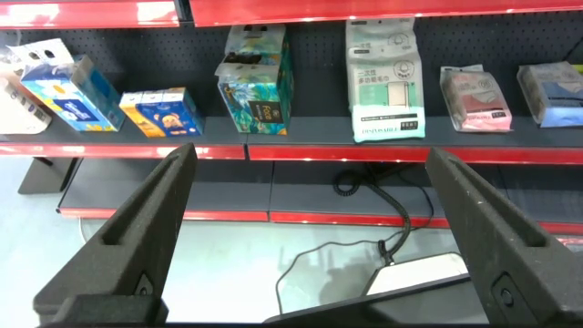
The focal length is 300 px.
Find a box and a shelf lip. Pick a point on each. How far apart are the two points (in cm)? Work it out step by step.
Box: pixel (160, 109), depth ≈ 69.7 cm
Shelf lip: pixel (158, 14), depth ≈ 44.4 cm
Offset in the image plane ≈ 14.6 cm
Depth offset = 69.7 − 44.4 = 25.3 cm
Straight-line distance = √(offset in the image plane² + depth offset²) = √(14.6² + 25.3²) = 29.2 cm
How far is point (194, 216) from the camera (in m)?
1.08
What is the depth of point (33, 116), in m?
0.82
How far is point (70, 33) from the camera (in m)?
0.85
